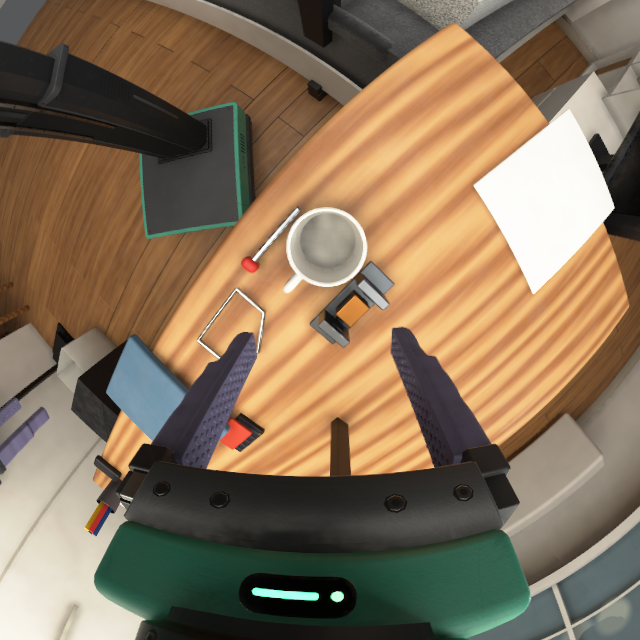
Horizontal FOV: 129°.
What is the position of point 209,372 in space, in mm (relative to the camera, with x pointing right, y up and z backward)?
(-50, -24, -122)

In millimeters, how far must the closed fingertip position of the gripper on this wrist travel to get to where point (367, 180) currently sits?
290

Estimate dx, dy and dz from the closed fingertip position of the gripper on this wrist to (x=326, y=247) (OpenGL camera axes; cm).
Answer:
(0.7, 11.5, -22.4)

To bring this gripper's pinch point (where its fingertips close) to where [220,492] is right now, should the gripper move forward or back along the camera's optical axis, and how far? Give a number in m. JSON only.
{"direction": "back", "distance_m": 0.116}

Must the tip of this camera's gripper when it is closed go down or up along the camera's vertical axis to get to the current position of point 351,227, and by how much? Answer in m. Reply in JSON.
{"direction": "up", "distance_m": 0.142}

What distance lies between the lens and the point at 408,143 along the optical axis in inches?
13.24

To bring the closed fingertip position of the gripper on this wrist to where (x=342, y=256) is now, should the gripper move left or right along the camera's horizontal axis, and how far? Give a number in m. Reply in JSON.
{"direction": "right", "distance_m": 0.030}

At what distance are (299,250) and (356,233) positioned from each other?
0.080 meters

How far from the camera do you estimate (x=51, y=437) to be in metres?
1.047

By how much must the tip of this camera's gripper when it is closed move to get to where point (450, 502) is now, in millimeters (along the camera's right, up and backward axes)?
(25, -24, 122)

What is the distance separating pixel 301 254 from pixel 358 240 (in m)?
0.081

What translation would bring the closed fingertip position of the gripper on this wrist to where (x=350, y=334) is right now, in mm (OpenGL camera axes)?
(46, -9, -277)

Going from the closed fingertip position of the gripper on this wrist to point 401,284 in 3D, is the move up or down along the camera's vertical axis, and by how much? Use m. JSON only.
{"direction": "up", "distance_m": 0.067}

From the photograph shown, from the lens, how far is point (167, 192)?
0.825 metres

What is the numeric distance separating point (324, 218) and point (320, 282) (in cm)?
11.0

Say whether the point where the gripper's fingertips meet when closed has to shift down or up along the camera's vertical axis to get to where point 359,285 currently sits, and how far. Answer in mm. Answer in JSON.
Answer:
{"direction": "up", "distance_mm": 58}

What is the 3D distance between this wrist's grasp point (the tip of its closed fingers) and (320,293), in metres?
0.260

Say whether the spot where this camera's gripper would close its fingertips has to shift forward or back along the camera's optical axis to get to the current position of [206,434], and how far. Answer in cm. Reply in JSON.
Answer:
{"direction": "back", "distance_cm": 7.5}

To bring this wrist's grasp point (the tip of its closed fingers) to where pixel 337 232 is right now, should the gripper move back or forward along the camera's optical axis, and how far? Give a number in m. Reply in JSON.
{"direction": "forward", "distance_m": 0.216}

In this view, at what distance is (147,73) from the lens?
0.815 m
